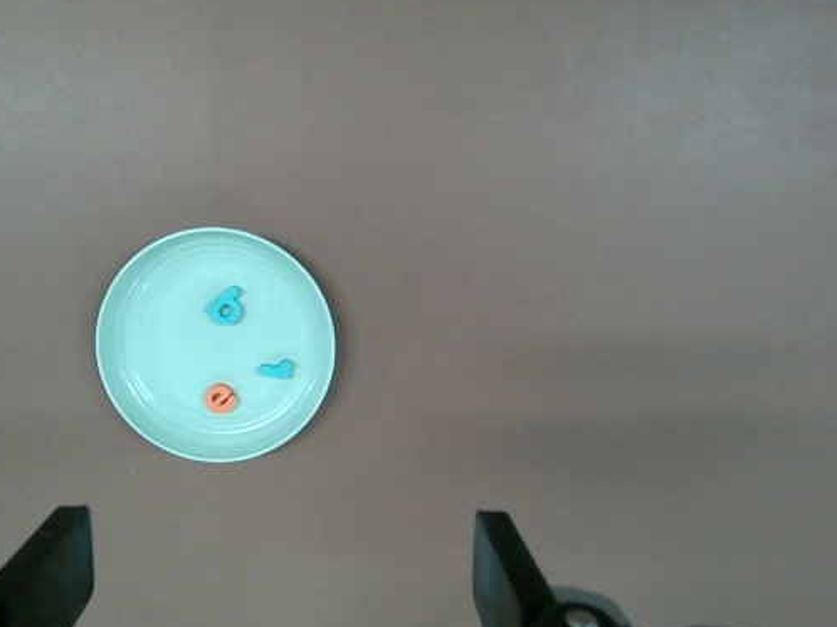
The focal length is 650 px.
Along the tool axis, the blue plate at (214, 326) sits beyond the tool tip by 392 mm.
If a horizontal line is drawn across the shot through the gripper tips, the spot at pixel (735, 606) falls below it.
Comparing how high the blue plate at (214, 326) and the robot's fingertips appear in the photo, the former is higher.
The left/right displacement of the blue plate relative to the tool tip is 86 mm to the left.
